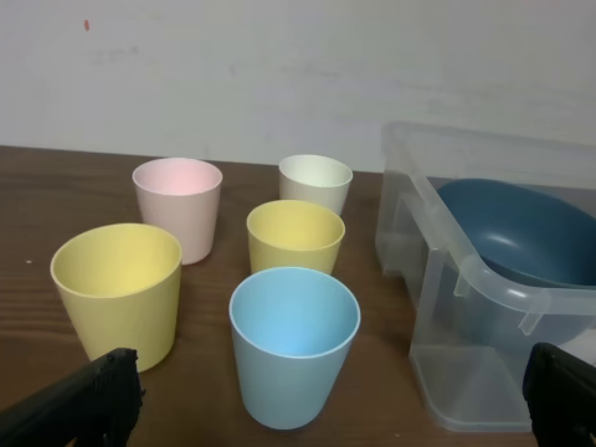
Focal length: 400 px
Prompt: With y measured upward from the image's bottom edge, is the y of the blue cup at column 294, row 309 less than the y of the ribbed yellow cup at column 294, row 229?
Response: yes

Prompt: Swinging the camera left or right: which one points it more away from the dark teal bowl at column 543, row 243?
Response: left

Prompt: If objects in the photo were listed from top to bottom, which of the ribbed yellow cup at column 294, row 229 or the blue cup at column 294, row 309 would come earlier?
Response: the ribbed yellow cup

